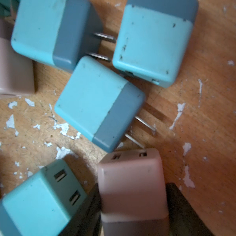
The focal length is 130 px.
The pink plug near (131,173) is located 26 millimetres from the end effector's fingertips.
